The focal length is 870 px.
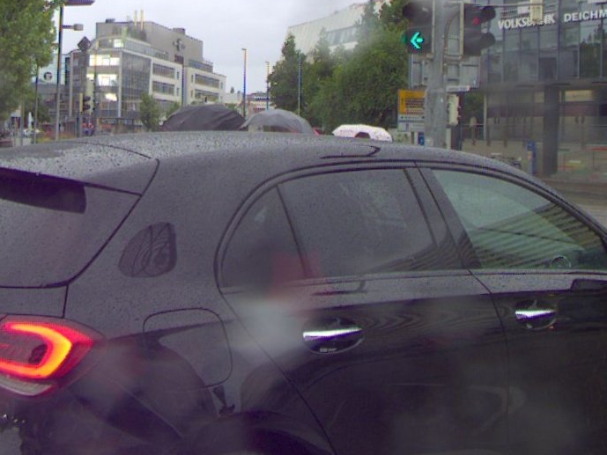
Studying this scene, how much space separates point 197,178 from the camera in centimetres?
256

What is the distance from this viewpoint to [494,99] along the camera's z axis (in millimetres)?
65004

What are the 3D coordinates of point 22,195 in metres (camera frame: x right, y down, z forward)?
(-0.72, -0.07, 2.16)

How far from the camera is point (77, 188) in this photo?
224 cm

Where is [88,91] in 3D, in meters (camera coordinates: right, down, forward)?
(-7.10, -4.28, 27.88)

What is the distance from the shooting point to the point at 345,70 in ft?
232

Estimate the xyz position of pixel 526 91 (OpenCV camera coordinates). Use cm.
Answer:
(1334, -826, 5694)

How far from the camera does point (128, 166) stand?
233 cm

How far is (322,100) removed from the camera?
70.4 meters

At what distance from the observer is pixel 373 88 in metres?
69.4

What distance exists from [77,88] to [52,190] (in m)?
26.5

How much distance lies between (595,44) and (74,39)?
93.2 feet

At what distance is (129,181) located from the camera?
7.77 feet

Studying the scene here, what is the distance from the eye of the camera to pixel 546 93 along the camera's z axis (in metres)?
52.0
